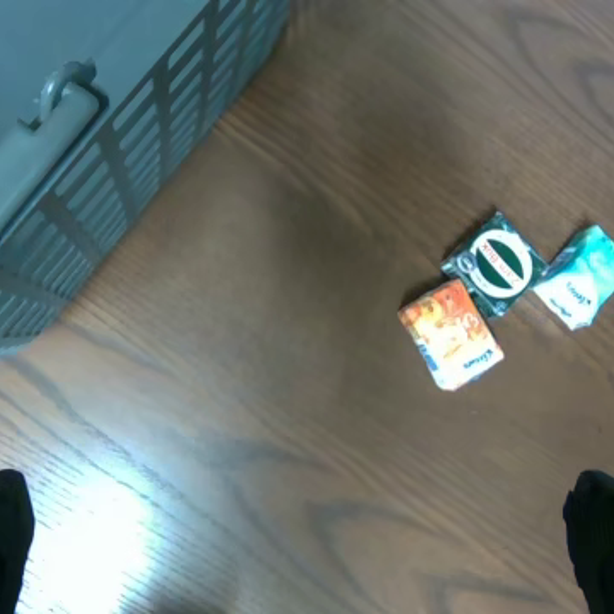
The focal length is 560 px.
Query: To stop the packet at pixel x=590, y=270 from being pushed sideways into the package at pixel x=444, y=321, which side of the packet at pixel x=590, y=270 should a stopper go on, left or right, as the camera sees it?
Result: left
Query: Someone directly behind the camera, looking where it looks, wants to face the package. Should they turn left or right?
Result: right
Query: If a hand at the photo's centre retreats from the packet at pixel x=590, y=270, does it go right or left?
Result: left
